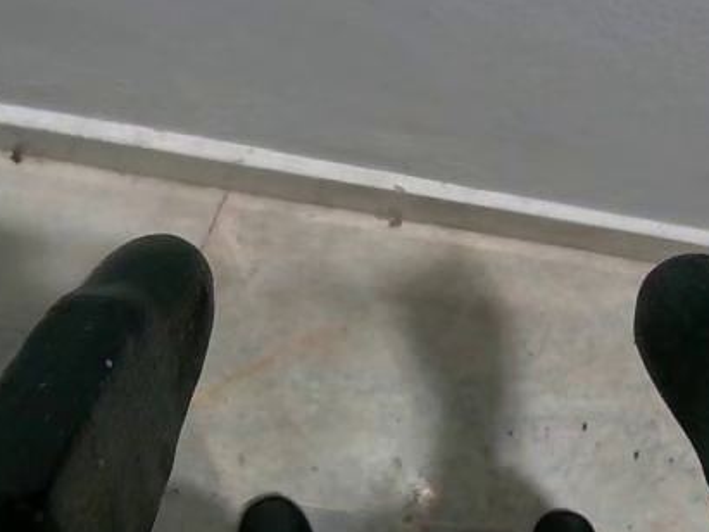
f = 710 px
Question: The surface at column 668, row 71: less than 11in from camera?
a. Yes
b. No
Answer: b

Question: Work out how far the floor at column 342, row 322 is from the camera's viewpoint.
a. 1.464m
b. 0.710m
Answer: b

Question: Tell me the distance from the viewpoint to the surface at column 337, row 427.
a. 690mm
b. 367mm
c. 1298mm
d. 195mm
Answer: a

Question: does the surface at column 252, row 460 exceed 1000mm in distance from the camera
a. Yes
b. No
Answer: b

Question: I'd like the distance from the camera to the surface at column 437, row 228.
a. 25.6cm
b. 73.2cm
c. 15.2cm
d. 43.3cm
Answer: b

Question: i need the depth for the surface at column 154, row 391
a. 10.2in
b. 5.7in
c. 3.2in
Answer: c

